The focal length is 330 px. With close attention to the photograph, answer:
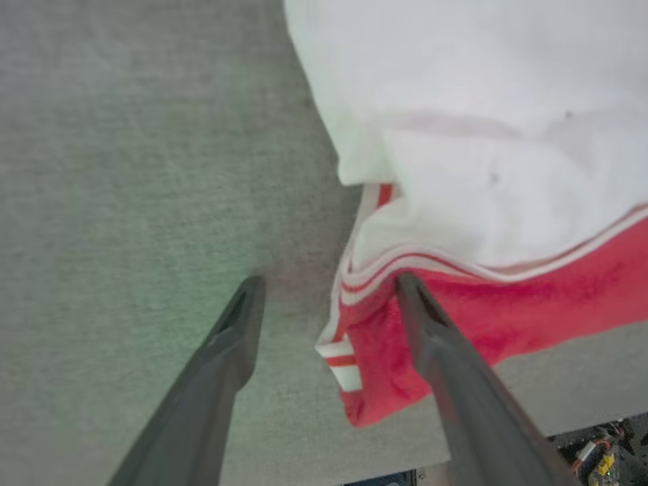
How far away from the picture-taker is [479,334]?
0.359 feet

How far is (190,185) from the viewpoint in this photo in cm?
9.0

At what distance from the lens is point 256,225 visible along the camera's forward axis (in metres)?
0.096

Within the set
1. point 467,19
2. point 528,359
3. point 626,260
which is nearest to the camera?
point 467,19

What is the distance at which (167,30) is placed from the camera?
0.078 metres

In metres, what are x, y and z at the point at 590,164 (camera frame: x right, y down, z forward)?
(0.071, -0.021, 0.083)

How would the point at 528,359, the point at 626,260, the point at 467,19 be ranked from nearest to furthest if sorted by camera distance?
the point at 467,19, the point at 626,260, the point at 528,359

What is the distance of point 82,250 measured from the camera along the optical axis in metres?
0.094

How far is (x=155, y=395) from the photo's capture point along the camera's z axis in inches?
4.53

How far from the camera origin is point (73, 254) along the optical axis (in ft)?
0.307

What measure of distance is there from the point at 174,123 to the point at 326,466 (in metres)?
0.146

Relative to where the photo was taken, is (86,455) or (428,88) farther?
(86,455)

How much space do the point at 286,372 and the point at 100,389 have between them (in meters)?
0.062

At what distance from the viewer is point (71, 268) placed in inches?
3.74

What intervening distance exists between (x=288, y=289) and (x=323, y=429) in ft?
0.219

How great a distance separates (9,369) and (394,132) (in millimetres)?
139

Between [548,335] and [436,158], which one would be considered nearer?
[436,158]

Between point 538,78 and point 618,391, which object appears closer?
point 538,78

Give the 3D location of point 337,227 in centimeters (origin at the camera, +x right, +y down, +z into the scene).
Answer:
(0.4, -0.5, 9.9)

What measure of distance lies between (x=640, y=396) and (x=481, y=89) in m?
0.184

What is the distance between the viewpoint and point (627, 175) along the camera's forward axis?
86mm

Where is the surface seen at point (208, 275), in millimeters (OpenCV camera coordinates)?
(-34, 10, 100)
